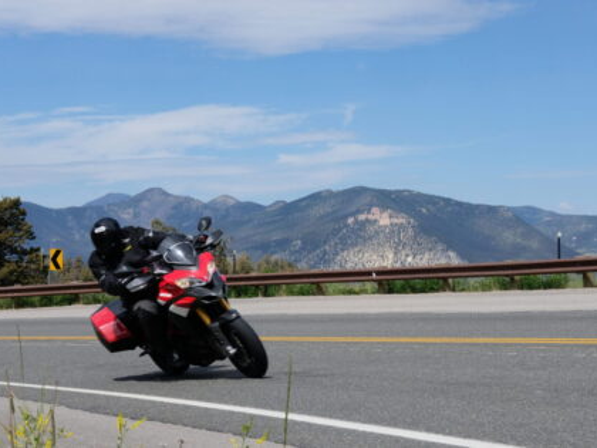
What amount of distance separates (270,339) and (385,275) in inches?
422

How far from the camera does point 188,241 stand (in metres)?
9.65

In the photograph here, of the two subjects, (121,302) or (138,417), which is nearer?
(138,417)

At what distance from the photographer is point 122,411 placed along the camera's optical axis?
8378 mm

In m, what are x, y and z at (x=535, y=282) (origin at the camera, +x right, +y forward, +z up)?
(5.55, 22.74, -1.37)

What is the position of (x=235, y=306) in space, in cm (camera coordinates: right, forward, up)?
(-153, 2391, -200)

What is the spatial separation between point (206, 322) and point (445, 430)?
3260mm

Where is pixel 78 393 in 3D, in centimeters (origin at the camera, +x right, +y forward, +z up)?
(-218, 985, -168)

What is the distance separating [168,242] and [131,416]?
6.37 ft

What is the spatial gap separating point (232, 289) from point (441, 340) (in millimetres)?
15642

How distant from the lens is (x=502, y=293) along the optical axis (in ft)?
71.8

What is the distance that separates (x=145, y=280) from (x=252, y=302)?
1561 cm

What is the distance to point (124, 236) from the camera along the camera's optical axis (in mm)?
9917

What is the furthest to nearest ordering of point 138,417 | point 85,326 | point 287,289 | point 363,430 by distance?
point 287,289
point 85,326
point 138,417
point 363,430

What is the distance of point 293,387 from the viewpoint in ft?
29.8

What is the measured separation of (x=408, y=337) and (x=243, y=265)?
5466 cm

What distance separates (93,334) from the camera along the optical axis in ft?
57.6

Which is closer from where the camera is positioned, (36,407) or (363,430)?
(363,430)

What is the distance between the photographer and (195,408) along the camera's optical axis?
8.20m

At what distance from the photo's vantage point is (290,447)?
640 centimetres

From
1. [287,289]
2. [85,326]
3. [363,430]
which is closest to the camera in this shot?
[363,430]

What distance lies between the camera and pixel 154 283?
31.4 feet
